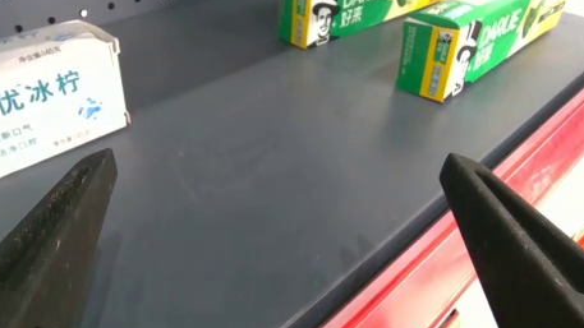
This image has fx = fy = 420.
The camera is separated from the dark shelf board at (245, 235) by 19.8 centimeters.
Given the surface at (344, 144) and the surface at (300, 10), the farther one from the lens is the surface at (300, 10).
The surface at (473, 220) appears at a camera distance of 11.5 centimeters.
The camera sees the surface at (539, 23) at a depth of 36.3 centimeters.
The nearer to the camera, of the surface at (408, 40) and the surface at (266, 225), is the surface at (266, 225).
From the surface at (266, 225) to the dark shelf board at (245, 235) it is 1.2 centimeters.
